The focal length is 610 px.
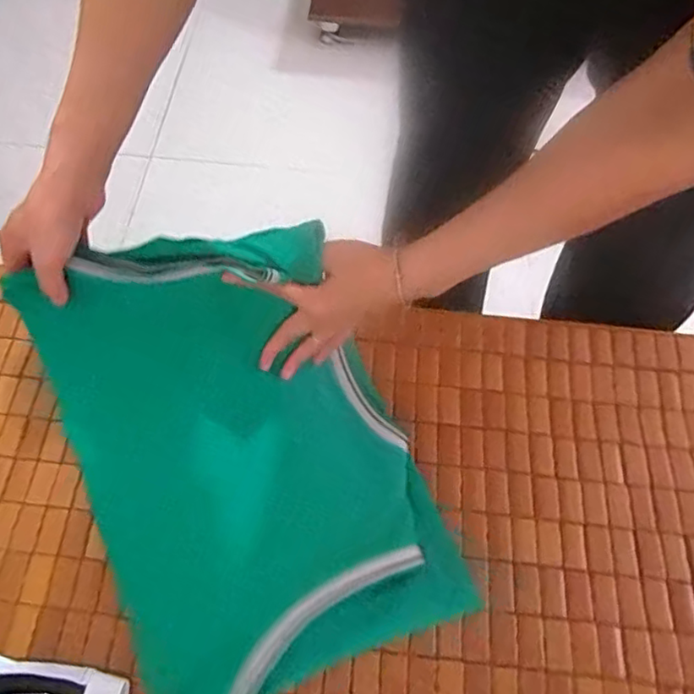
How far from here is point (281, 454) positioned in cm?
54.6

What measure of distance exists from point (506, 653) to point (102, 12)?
1.856 ft

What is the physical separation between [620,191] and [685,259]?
0.416 metres

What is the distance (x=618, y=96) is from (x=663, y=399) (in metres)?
0.354

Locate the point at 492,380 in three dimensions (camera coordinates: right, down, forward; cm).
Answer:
(14.1, 3.3, 61.1)

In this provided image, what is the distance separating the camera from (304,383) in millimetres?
576

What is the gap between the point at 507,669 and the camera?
494 mm

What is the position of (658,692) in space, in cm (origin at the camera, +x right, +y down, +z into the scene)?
(23.8, 26.6, 49.6)

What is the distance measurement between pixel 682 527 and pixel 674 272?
11.99 inches

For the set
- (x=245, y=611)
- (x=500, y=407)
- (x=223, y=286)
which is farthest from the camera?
(x=500, y=407)

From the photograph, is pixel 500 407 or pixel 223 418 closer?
pixel 223 418

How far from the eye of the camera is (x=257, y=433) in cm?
54.9

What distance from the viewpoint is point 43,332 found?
1.721 feet

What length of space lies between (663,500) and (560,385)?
0.131 meters

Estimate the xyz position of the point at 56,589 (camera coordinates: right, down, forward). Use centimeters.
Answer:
(-23.7, 19.7, 49.0)

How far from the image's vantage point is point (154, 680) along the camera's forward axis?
1.494 ft

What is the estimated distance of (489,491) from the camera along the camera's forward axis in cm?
56.2

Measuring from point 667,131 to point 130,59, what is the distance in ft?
1.169

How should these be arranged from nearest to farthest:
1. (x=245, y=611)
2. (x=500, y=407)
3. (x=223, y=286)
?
(x=245, y=611)
(x=223, y=286)
(x=500, y=407)

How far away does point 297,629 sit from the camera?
0.485 m

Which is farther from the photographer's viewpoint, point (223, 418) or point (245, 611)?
point (223, 418)

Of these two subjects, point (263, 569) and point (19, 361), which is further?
point (19, 361)

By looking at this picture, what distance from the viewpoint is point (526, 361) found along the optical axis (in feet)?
2.028
